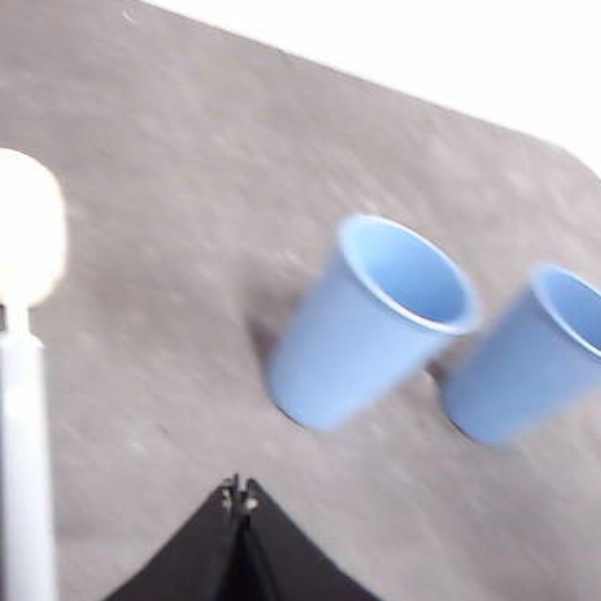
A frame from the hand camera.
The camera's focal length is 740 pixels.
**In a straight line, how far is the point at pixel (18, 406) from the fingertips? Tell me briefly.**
Something like 8.8 inches.

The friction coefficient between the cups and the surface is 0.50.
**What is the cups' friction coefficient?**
0.50

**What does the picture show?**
Two blue cups stand on a grey surface, with a white round-headed object with a long handle at the left and a dark gripper at the bottom.

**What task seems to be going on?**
The gripper may be about to pick up or move one of the cups, though it isn't holding anything yet.

